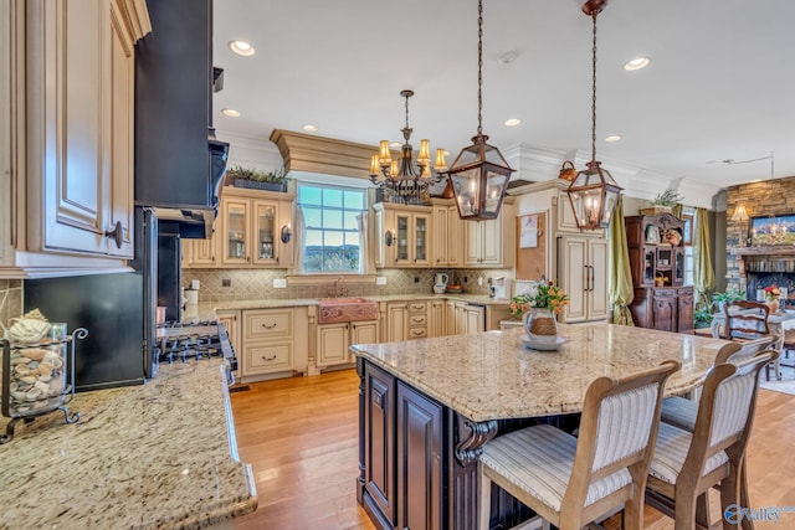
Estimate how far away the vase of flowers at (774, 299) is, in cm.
469.5
